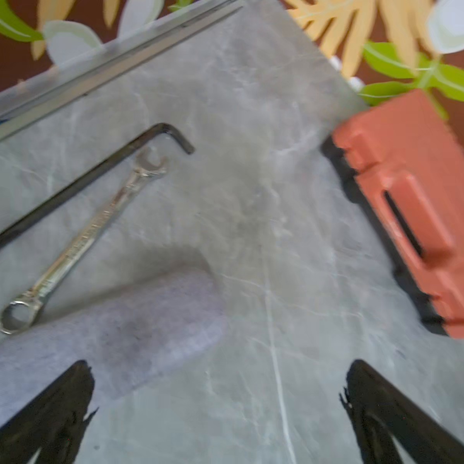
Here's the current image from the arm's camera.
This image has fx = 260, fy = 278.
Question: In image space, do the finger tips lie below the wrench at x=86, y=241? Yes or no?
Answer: Yes

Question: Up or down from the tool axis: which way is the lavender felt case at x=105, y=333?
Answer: down

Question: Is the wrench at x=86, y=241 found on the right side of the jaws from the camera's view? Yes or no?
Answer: No

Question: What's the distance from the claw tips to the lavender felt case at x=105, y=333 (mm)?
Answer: 103

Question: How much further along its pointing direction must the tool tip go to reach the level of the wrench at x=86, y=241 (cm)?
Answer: 11.9

